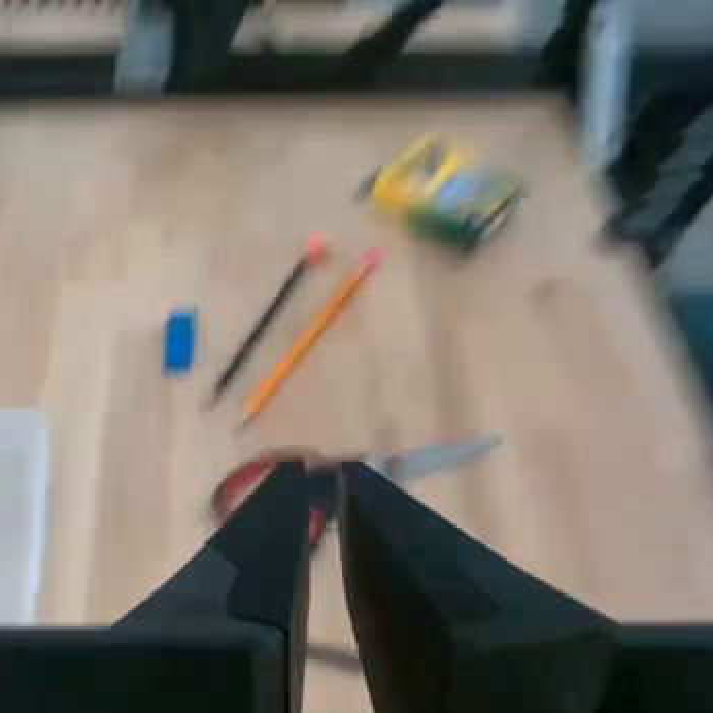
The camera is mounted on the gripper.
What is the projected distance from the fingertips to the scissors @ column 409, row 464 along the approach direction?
0.298 meters
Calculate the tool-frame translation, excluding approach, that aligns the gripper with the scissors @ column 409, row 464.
0.083 meters to the right, 0.149 meters down
